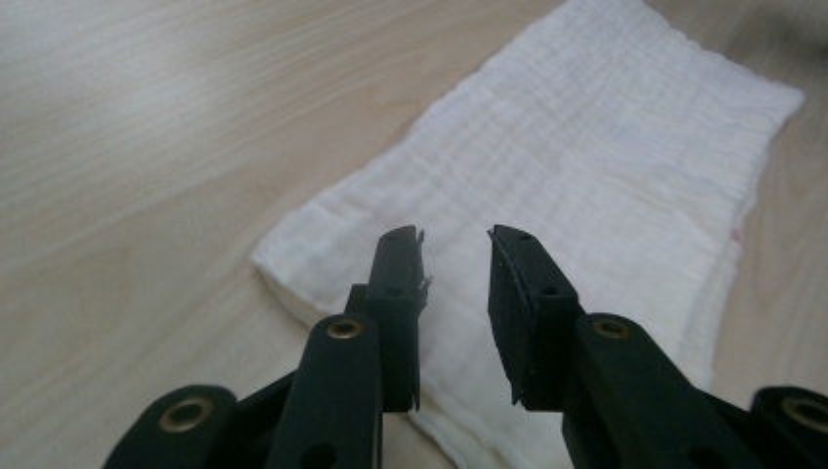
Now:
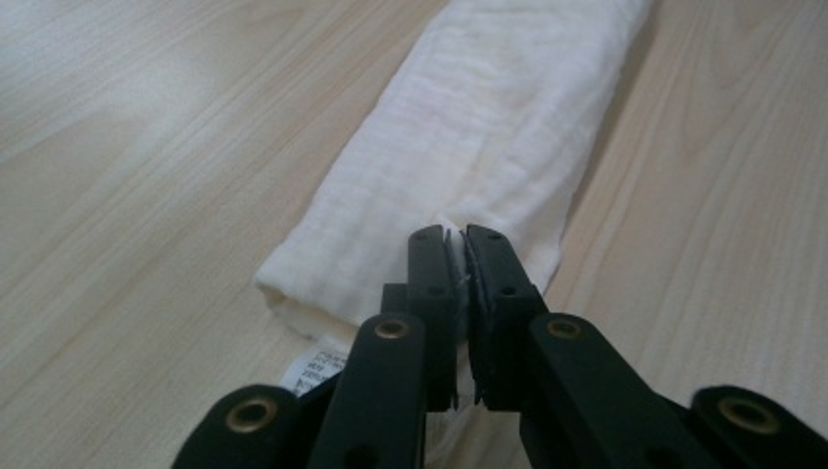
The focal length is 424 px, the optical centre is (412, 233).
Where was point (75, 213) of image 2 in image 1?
[212, 280]
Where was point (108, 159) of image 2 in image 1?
[243, 226]
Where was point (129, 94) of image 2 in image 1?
[262, 161]
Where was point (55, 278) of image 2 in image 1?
[195, 348]
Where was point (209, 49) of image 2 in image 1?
[337, 128]
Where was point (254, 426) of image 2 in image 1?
on the gripper
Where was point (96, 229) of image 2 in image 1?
[234, 301]
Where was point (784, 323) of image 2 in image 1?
out of view
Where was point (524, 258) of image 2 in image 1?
hidden
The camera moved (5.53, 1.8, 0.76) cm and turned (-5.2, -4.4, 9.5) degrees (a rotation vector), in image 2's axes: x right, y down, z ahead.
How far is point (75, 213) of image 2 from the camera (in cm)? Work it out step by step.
In image 1: (212, 280)
Lens distortion: small
Corrected for the turn = (212, 280) rotated by (5.2, 4.4, -9.5) degrees = (259, 269)
Parallax in x = 259 - 75 = 184 px
Pixels from centre = 259 - 412 = -153 px
Depth = (focal length · move right - pixels from centre · move ahead) / parallax = (424 · 5.53 - (-153) · 0.76) / 184 = (2344.72 - (-116.28)) / 184 = 2461 / 184 = 13.4 cm
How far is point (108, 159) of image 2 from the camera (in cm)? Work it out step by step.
In image 1: (243, 226)
Lens distortion: small
Corrected for the turn = (243, 226) rotated by (5.2, 4.4, -9.5) degrees = (277, 213)
Parallax in x = 277 - 108 = 169 px
Pixels from centre = 277 - 412 = -135 px
Depth = (focal length · move right - pixels from centre · move ahead) / parallax = (424 · 5.53 - (-135) · 0.76) / 169 = (2344.72 - (-102.6)) / 169 = 2447.32 / 169 = 14.5 cm
